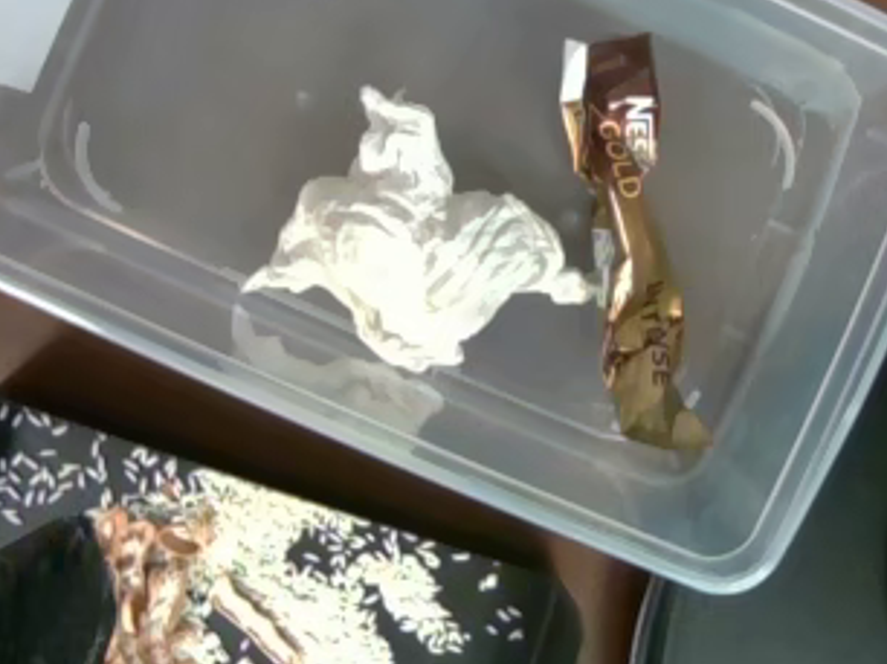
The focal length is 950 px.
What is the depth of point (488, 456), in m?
0.321
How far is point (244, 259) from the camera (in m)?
0.382
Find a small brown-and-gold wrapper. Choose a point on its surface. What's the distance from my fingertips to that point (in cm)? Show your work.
Where the fingertips would meet: at (567, 565), depth ≈ 9.5 cm
Small brown-and-gold wrapper: at (610, 79), depth ≈ 34.5 cm
Ahead = object depth - fingertip depth = 34.5 - 9.5 = 25.0 cm
Right of the fingertips ≈ 1.3 cm
Down from the fingertips ≈ -8.9 cm
Distance = √(ahead² + right² + down²) = √(25.0² + 1.3² + (-8.9)²) = 26.6 cm
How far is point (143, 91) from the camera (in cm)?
38.1
